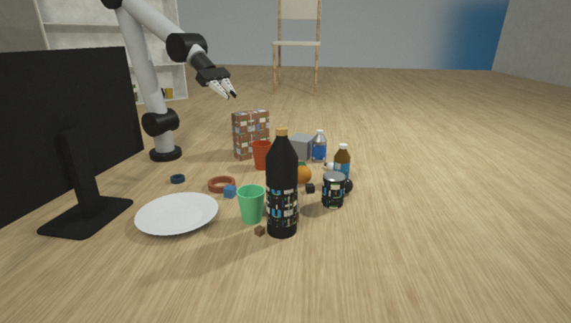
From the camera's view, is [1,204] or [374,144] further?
[374,144]

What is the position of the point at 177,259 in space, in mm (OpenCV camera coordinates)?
(-273, 250, 777)

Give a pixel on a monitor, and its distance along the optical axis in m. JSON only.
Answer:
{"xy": [59, 135], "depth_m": 0.822}

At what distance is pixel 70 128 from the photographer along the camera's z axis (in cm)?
86.3

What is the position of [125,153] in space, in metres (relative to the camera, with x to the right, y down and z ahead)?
(-0.563, -0.027, 1.082)

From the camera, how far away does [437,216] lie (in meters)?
0.957

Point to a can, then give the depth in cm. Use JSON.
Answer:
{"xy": [333, 190], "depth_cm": 96.5}

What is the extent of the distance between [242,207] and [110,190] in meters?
0.555

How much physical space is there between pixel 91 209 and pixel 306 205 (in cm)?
66.1

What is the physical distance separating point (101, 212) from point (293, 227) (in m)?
0.608

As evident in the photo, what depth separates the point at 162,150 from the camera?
1.359 meters

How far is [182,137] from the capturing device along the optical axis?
5.504 ft

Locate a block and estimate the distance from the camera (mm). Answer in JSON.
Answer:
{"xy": [229, 191], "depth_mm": 1050}

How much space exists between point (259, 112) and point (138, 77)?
0.509m

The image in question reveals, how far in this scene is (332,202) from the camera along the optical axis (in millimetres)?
982

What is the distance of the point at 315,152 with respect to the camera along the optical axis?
133.5 centimetres

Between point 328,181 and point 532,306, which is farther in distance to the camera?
point 328,181

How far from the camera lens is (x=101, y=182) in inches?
46.23

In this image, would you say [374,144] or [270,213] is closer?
[270,213]

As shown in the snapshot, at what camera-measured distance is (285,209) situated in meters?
0.816
